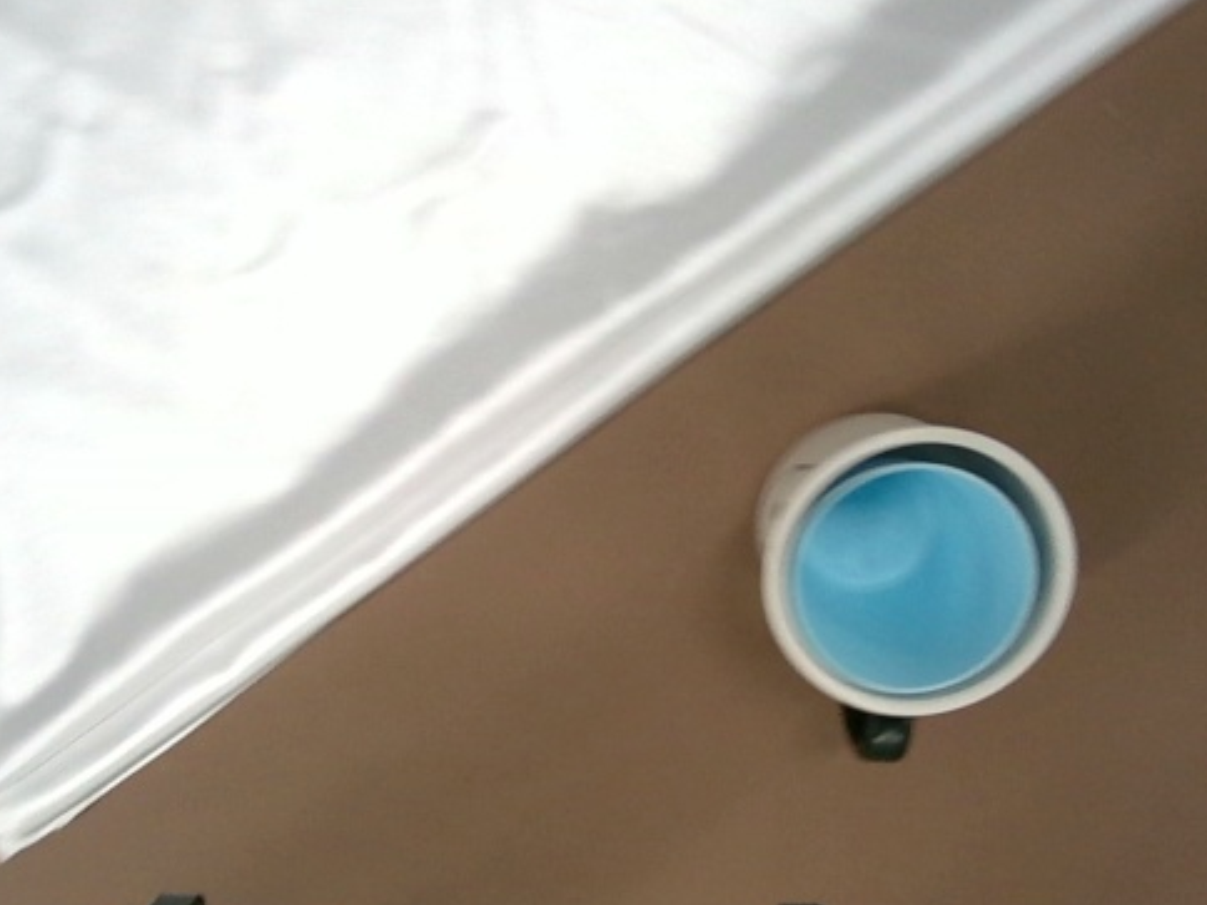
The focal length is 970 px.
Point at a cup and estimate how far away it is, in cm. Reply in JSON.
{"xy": [921, 547], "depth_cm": 36.9}
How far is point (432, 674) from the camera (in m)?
0.43
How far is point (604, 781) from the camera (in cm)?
43.4
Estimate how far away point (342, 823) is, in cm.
45.6
